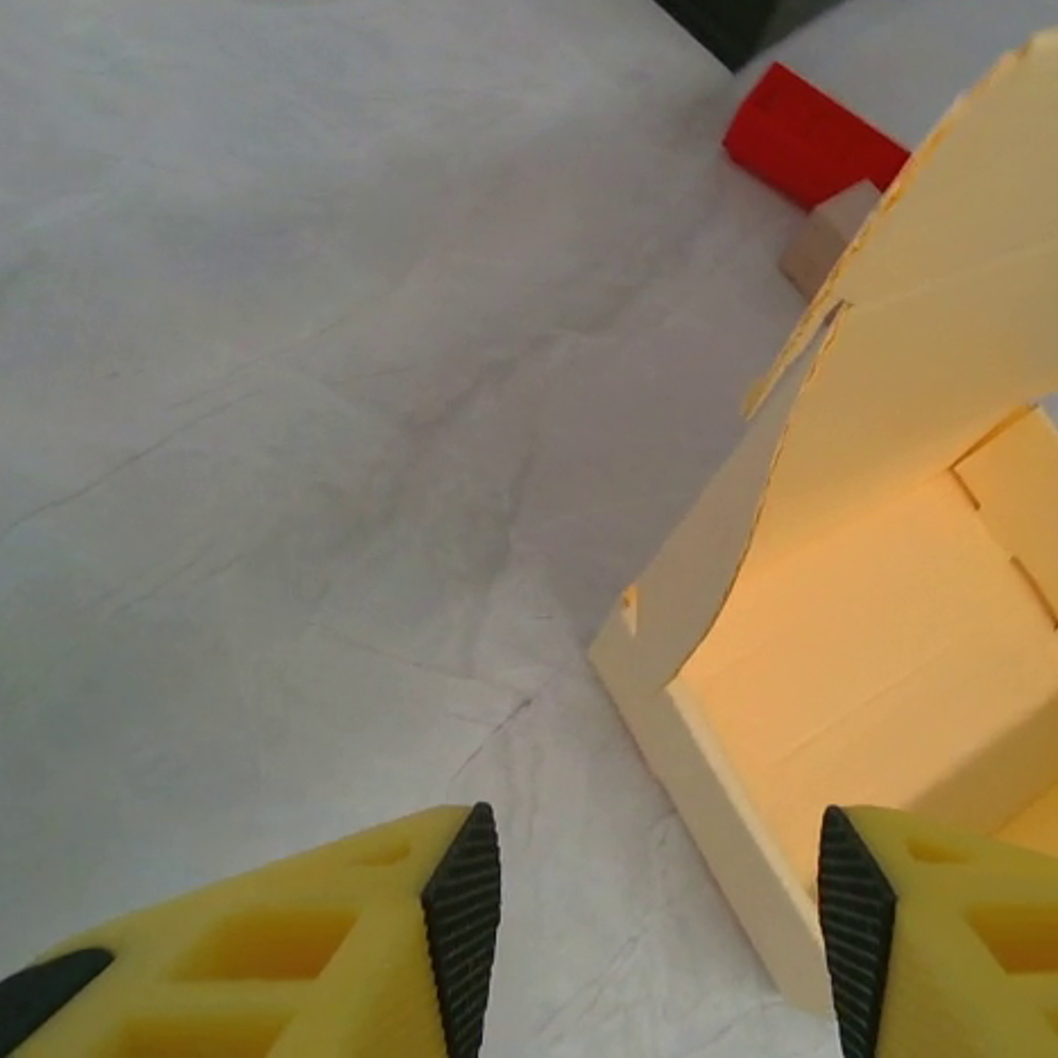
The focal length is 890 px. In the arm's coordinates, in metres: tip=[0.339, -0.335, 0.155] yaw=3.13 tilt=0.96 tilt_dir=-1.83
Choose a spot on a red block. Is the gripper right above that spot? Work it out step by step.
Red block: pixel (791, 134)
Going straight down, the gripper lands at: (472, 912)
Error right in the image ~ 0.086 m
Error up in the image ~ 0.248 m
Image right, in the arm's axes = (cos(yaw), sin(yaw)) = (cos(3.13), sin(3.13)) = (-1.000, 0.012)
Image up, in the arm's axes = (-sin(yaw), cos(yaw)) = (-0.012, -1.000)
Move = error right * image right + error up * image up = 0.086 * (-1.000, 0.012) + 0.248 * (-0.012, -1.000) = (-0.089, -0.247) m
Target = tip + move = (0.339, -0.335) + (-0.089, -0.247) = (0.250, -0.582) m
Length of the move = sqrt((-0.089)**2 + (-0.247)**2) = 0.263 m
Lined up (within 0.02 m)? 0.263 >= 0.02, so no
